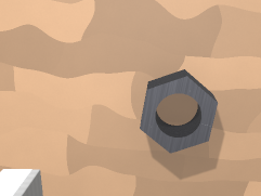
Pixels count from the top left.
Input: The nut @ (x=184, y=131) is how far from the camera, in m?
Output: 0.207 m from the camera.
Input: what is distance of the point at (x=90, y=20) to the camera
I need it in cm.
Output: Roughly 20.8 cm from the viewpoint.
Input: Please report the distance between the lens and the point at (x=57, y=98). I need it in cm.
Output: 22.1 cm from the camera.
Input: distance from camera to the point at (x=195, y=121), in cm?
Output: It's 20.8 cm away.
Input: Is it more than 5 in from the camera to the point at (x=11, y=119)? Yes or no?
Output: Yes
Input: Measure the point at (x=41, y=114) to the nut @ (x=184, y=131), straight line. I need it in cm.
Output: Around 8.5 cm.
